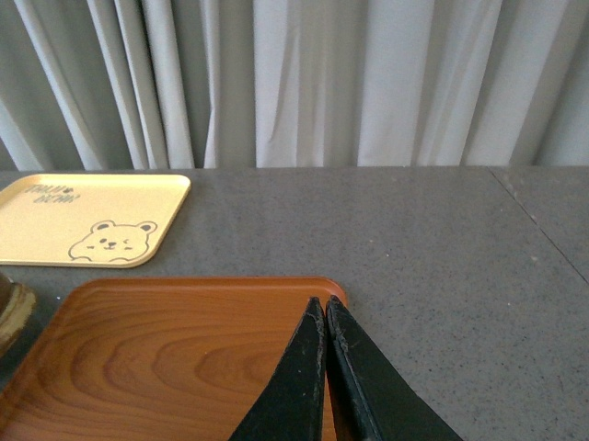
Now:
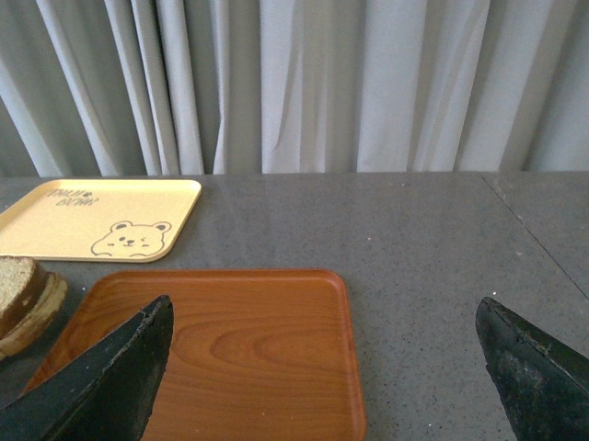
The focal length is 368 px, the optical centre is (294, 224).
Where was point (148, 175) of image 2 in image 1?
[134, 170]
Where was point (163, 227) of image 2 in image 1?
[148, 227]
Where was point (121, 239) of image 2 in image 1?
[102, 241]
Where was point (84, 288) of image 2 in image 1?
[58, 298]
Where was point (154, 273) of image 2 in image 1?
[135, 280]
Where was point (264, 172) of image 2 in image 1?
[258, 166]
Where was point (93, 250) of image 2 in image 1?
[71, 253]
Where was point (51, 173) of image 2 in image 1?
[30, 167]
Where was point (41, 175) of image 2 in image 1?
[20, 170]
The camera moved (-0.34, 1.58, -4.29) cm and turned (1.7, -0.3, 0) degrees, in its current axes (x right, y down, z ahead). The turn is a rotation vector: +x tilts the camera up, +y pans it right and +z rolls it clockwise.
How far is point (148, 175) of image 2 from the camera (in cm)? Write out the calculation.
Same point in image 1: (134, 170)
Lens distortion: small
With the camera's turn undone = (134, 170) rotated by (-1.7, 0.3, 0) degrees = (137, 181)
Disparity in x = 137 - 148 = -11 px
Pixels from centre = 137 - 294 = -157 px
Depth = (focal length × move right - pixels from centre × move ahead) / disparity = (368 × (-0.34) - (-157) × (-4.29)) / (-11) = (-125.12 - 673.53) / (-11) = -798.65 / (-11) = 72.6 cm
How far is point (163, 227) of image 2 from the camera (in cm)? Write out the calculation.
Same point in image 1: (148, 227)
Lens distortion: small
With the camera's turn undone = (148, 227) rotated by (-1.7, 0.3, 0) degrees = (150, 238)
Disparity in x = 150 - 163 = -13 px
Pixels from centre = 150 - 294 = -144 px
Depth = (focal length × move right - pixels from centre × move ahead) / disparity = (368 × (-0.34) - (-144) × (-4.29)) / (-13) = (-125.12 - 617.76) / (-13) = -742.88 / (-13) = 57.1 cm
